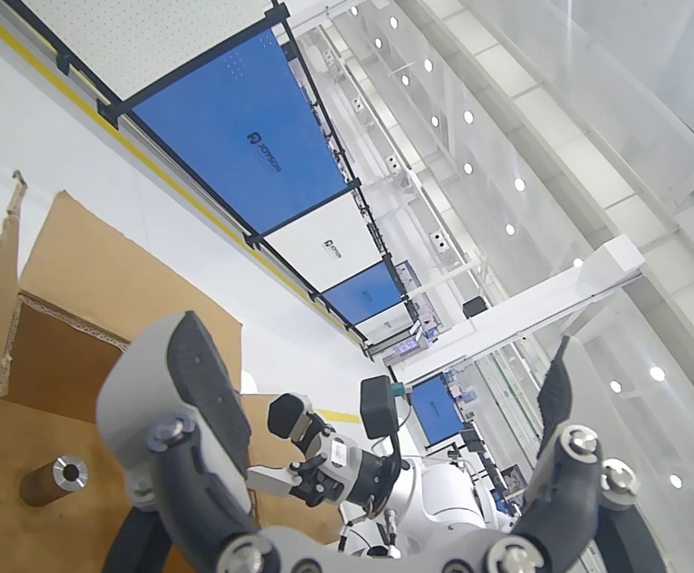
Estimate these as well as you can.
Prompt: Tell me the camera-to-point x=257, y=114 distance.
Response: around 255 centimetres

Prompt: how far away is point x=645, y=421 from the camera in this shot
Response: around 553 centimetres

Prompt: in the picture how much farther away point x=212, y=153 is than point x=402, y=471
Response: around 228 centimetres

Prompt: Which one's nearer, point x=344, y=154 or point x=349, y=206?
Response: point x=344, y=154

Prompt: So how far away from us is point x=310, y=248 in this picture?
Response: around 389 centimetres

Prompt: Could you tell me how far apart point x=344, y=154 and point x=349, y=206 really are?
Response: around 59 centimetres

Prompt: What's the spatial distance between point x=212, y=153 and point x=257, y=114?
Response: around 41 centimetres

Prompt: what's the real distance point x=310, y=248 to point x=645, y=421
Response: around 641 centimetres

